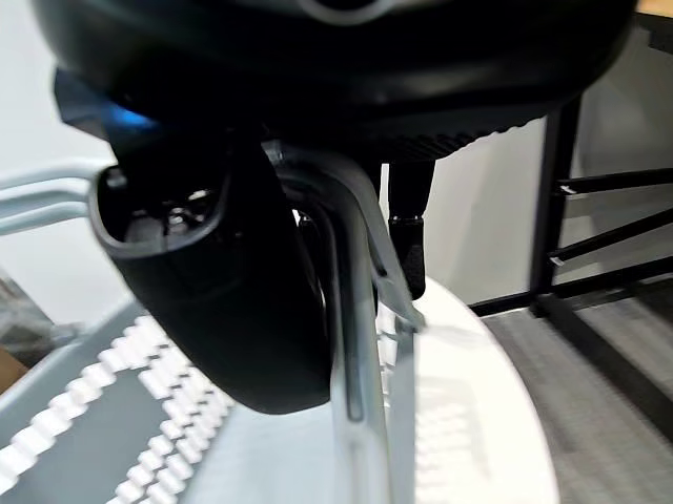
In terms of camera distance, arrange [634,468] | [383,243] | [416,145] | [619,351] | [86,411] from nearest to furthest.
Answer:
[416,145], [383,243], [86,411], [634,468], [619,351]

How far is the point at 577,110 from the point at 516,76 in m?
0.785

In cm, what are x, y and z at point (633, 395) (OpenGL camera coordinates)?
(61.4, -27.4, -64.7)

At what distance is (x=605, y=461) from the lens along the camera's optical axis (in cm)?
58.1

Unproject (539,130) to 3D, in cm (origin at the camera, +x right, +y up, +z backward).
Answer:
(43.5, 28.1, -67.7)

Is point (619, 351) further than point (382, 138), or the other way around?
point (619, 351)

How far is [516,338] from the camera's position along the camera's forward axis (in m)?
0.864

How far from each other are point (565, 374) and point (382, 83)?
0.920 metres

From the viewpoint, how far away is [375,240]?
9.2 cm

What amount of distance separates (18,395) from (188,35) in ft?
0.750

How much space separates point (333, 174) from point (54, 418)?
0.230 m

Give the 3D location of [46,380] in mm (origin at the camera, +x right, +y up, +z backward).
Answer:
(-171, -70, -187)

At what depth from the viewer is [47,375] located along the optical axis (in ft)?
0.616

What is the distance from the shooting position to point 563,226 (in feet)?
2.458

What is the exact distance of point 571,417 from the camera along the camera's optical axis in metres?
0.662

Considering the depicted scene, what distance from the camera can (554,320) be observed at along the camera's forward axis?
86.3cm

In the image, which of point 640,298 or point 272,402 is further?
point 640,298

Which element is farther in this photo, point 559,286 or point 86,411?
point 559,286

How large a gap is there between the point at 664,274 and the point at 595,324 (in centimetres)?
25.9

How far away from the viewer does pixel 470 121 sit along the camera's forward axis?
6.1 centimetres

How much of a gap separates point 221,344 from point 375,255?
56 millimetres

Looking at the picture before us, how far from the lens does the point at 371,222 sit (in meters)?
0.085

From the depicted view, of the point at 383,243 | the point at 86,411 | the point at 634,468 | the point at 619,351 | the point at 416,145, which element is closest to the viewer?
the point at 416,145
